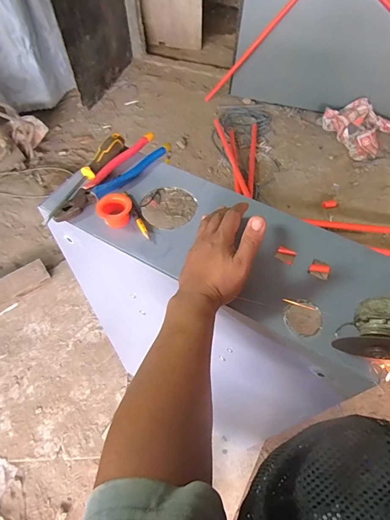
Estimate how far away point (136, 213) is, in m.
0.523
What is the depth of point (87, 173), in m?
0.541
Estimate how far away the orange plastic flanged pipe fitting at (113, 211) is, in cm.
51.4
